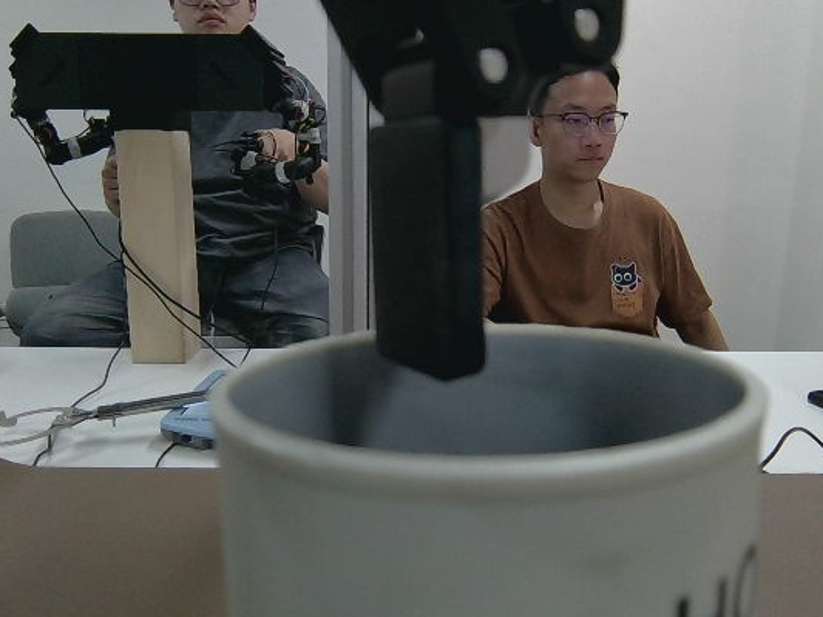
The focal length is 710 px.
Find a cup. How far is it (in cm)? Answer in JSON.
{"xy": [553, 505], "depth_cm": 7.8}
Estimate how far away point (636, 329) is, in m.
1.505
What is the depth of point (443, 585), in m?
0.081
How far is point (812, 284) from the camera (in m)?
2.452
